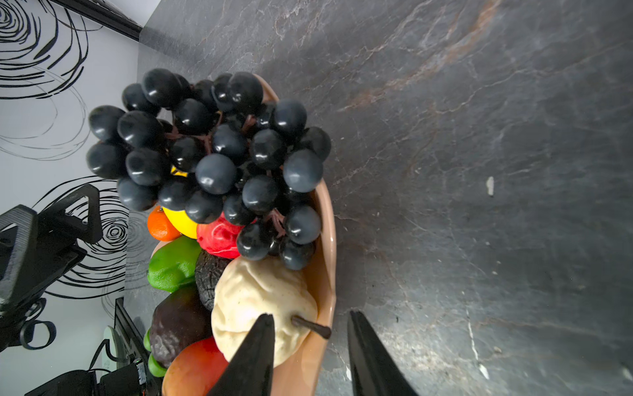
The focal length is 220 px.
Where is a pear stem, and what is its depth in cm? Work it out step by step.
Pixel: (311, 328)
Opposite edges: (291, 318), (331, 334)
Size in pixels = √((331 − 291)² + (334 − 318)²) = 43 px
True size ≈ 2.0 cm
Depth = focal length × true size / size in pixels = 220 × 2.0 / 43 = 10.2 cm
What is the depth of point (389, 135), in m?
0.151
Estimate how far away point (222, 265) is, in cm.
18.2
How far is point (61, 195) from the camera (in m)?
0.560
